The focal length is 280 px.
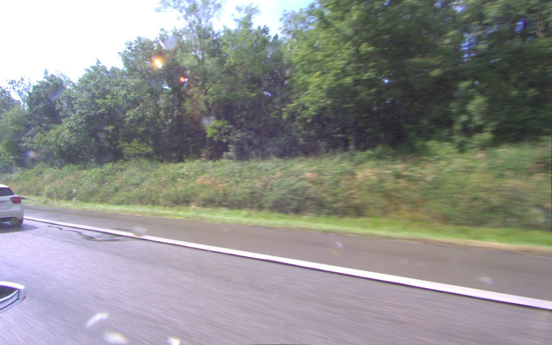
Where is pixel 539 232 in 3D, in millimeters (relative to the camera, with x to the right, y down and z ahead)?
(7357, 1470, 7901)

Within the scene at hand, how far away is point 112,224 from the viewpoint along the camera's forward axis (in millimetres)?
9772

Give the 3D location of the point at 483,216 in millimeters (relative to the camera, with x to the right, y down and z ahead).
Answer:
(6443, 1145, 8769)

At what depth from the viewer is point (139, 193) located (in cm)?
1819

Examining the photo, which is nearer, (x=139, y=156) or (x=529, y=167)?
(x=529, y=167)

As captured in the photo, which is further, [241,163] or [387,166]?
[241,163]

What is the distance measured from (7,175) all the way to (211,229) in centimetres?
4327

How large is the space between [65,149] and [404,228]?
38.9 m

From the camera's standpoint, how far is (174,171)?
20.5 meters

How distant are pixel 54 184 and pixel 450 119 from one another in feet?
104

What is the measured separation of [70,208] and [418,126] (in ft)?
63.0

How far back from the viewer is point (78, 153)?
111 feet

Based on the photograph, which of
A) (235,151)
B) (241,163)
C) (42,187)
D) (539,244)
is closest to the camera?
(539,244)

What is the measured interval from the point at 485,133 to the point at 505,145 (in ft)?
3.10

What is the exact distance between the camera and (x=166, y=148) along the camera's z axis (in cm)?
2659

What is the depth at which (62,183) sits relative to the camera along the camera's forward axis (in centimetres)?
2478

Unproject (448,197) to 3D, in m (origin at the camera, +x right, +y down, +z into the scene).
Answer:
(5.78, 0.62, 9.47)

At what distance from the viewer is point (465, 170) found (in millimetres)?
10475

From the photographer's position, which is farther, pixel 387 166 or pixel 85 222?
pixel 387 166

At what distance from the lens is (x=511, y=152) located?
10346mm

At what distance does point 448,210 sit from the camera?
928cm

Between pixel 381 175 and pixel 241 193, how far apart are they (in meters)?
6.57

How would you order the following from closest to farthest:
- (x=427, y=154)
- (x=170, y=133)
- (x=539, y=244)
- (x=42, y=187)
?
(x=539, y=244), (x=427, y=154), (x=170, y=133), (x=42, y=187)
